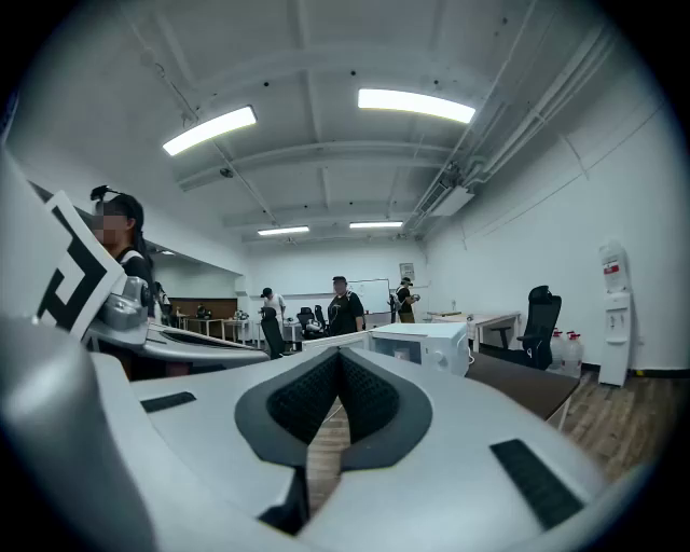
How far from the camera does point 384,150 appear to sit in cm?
225.6

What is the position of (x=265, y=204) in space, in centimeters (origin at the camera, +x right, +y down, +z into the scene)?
(-175.9, -153.3, 334.0)

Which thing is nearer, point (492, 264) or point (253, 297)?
point (492, 264)

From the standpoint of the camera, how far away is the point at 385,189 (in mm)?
3222

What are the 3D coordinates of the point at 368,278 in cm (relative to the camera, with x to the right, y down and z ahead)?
(71.1, 19.5, 464.9)

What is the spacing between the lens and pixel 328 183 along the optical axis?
9.656 feet

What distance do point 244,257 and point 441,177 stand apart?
18.105ft

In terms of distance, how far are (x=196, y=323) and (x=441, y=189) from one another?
26.332 feet

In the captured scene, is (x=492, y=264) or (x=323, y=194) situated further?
(x=323, y=194)

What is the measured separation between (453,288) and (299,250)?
436.1 centimetres

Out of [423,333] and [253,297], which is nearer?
[423,333]

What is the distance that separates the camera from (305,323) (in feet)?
12.243

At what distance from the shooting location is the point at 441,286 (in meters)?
3.966

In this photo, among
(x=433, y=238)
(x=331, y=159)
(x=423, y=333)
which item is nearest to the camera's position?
(x=423, y=333)

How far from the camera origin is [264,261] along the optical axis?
4.823m

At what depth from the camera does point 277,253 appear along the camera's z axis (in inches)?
191.36

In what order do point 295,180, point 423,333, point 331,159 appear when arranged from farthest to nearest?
1. point 295,180
2. point 331,159
3. point 423,333

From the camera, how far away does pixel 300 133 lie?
6.235ft

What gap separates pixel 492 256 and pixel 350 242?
3.590m

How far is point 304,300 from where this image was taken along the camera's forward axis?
15.161 ft

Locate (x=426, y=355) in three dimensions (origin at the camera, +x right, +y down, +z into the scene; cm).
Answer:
(33.1, 33.3, 56.9)

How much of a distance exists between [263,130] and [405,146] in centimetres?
211.5

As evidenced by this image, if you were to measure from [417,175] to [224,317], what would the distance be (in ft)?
21.268
